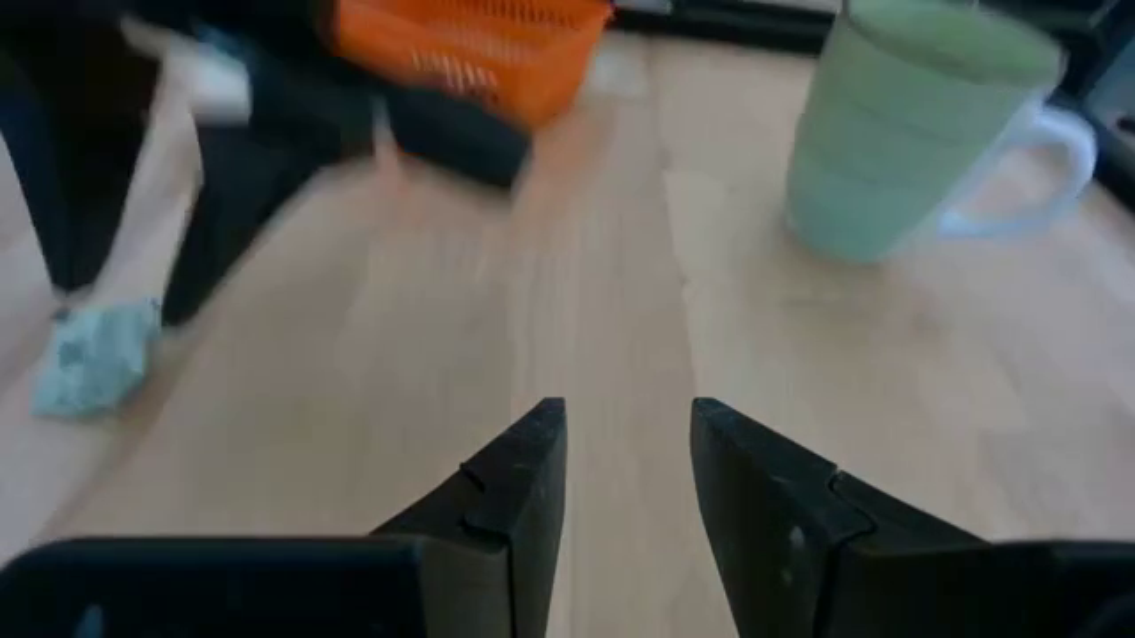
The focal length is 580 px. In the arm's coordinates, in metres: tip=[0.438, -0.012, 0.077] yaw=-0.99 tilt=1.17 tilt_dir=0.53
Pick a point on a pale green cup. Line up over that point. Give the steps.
Pale green cup: at (935, 78)
Where the gripper would land: (576, 588)
Error right in the picture: about 0.122 m
Error up in the picture: about 0.147 m
Picture right, in the arm's axes = (cos(yaw), sin(yaw)) = (cos(-0.99), sin(-0.99)) = (0.549, -0.836)
Picture up, in the arm's axes = (-sin(yaw), cos(yaw)) = (0.836, 0.549)
Move = error right * picture right + error up * picture up = 0.122 * (0.549, -0.836) + 0.147 * (0.836, 0.549) = (0.190, -0.021) m
New position = tip + move = (0.438, -0.012) + (0.190, -0.021) = (0.628, -0.033) m
Distance to move = sqrt(0.190^2 + (-0.021)^2) = 0.191 m
Lined up to begin with (within 0.02 m)? 0.191 >= 0.02, so no
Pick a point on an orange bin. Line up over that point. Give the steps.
Orange bin: at (493, 64)
Where the gripper would land: (576, 588)
Error right in the picture: about -0.047 m
Error up in the picture: about 0.227 m
Picture right, in the arm's axes = (cos(yaw), sin(yaw)) = (cos(-0.99), sin(-0.99)) = (0.549, -0.836)
Picture up, in the arm's axes = (-sin(yaw), cos(yaw)) = (0.836, 0.549)
Move = error right * picture right + error up * picture up = -0.047 * (0.549, -0.836) + 0.227 * (0.836, 0.549) = (0.164, 0.164) m
New position = tip + move = (0.438, -0.012) + (0.164, 0.164) = (0.602, 0.152) m
Distance to move = sqrt(0.164^2 + 0.164^2) = 0.232 m
Lined up to begin with (within 0.02 m)? 0.232 >= 0.02, so no
